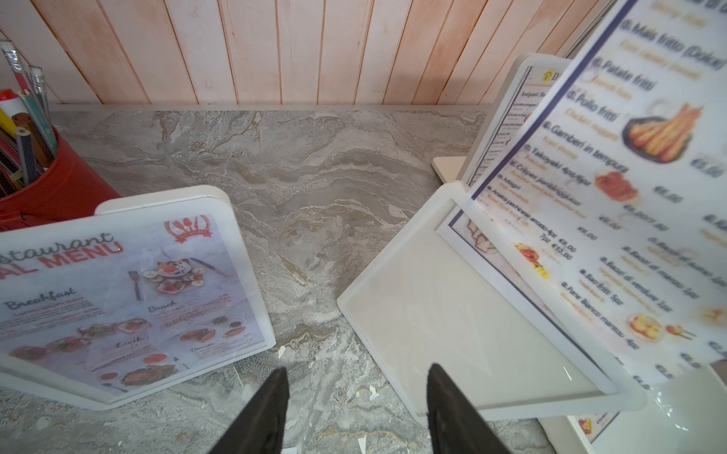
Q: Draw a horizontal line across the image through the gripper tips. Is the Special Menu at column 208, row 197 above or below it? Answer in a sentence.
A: The Special Menu at column 208, row 197 appears above the gripper tips in the image.
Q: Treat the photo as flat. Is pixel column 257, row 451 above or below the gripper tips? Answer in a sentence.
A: Pixel column 257, row 451 appears below the gripper tips in the photo.
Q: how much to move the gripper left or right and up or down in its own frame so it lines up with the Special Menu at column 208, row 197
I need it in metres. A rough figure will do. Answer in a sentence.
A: The sideways and vertical offset from the gripper's axis to the Special Menu at column 208, row 197 is 0.08 m left and 0.04 m up.
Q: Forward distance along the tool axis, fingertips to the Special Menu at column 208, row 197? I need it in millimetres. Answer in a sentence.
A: Along the gripper's pointing direction, the Special Menu at column 208, row 197 lies ahead of the fingertips by 65 mm.
